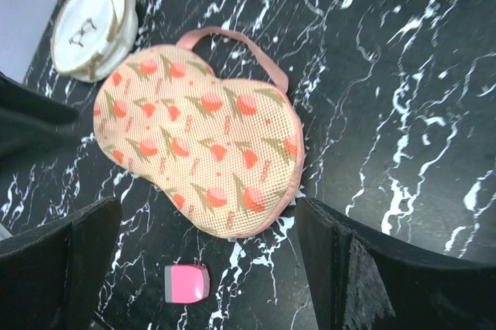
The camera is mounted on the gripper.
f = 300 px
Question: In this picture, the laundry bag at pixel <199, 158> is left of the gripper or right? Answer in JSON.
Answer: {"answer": "left"}

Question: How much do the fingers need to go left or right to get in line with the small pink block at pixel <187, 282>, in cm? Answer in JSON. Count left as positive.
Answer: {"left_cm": 3.4}

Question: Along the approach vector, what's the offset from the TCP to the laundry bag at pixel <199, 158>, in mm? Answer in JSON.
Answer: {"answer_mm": 152}

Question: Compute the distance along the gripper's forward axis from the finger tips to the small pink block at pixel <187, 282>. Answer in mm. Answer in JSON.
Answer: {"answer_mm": 39}

